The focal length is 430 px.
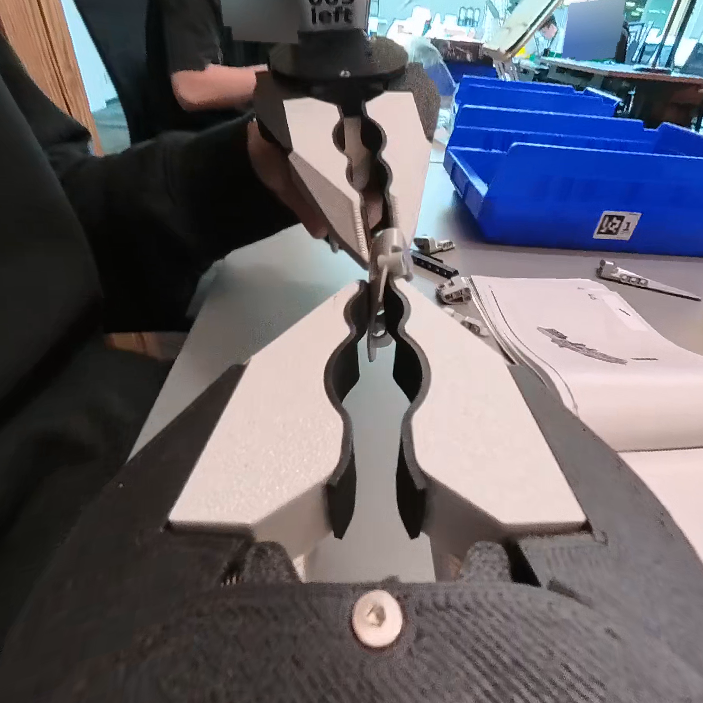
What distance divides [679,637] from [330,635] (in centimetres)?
4.2

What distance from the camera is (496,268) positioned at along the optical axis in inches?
15.32

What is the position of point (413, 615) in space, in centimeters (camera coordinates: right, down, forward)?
(0.8, 3.0, 5.2)

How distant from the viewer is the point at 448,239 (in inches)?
16.17

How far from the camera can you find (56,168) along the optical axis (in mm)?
302

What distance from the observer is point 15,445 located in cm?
21.0

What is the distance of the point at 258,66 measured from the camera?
3.183 feet

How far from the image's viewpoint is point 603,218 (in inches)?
15.95

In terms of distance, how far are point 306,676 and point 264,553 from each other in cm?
1.7

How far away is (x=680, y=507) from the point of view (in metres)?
0.196

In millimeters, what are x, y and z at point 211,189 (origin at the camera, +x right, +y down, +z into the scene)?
(-92, -111, 283)

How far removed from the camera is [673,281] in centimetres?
38.9

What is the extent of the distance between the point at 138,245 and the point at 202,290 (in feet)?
0.224

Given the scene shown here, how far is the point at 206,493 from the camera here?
71 mm

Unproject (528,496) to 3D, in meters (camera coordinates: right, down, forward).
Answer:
(0.028, 0.022, 0.068)

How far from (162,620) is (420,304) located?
0.085 meters

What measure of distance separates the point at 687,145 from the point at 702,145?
25 millimetres
